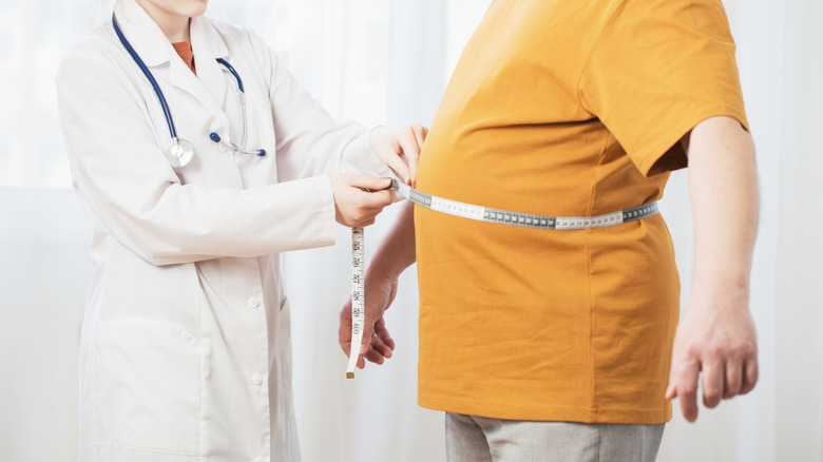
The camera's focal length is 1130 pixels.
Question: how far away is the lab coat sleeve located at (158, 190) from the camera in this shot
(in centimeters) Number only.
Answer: 189.8

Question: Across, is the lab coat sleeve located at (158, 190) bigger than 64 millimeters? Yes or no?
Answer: Yes

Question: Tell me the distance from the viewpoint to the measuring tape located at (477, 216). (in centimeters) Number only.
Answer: 166.1

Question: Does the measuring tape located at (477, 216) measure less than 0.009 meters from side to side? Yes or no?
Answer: No

